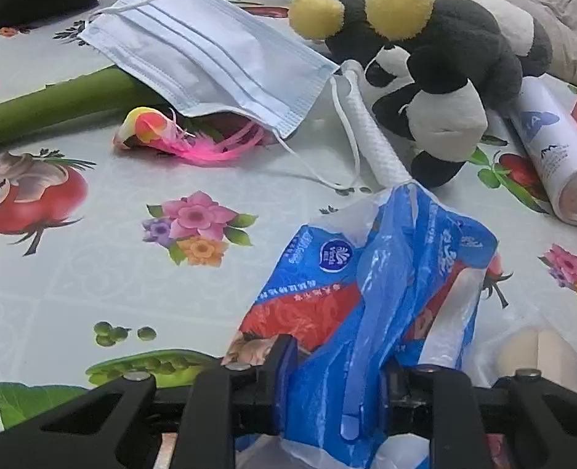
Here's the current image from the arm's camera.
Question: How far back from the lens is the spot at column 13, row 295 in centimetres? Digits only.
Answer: 18.1

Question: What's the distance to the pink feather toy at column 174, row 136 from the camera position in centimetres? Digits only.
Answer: 27.7

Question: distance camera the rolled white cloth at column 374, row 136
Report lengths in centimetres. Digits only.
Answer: 29.5

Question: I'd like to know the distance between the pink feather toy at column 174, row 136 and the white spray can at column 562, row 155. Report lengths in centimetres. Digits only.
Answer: 29.7

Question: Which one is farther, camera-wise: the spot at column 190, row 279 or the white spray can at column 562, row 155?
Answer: white spray can at column 562, row 155

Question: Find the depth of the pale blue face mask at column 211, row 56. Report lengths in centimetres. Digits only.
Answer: 30.3

